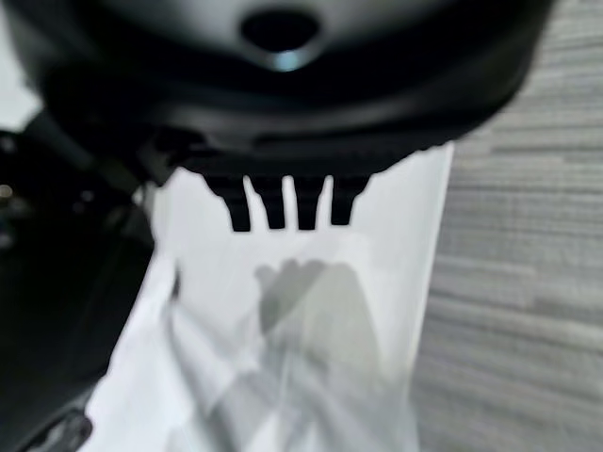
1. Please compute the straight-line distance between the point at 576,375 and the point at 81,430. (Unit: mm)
They're about 328 mm apart.
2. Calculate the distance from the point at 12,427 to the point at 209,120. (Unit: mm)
Just about 91 mm.
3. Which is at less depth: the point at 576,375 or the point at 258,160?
The point at 258,160 is nearer the lens.
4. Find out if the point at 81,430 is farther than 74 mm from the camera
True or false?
True.
